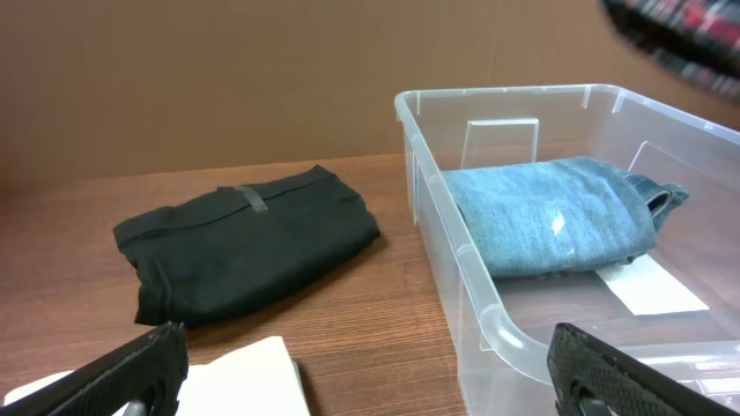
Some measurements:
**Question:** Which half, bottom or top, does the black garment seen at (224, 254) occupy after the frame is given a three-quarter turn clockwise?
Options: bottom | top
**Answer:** bottom

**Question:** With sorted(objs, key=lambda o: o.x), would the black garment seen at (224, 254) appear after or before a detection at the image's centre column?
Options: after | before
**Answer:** before

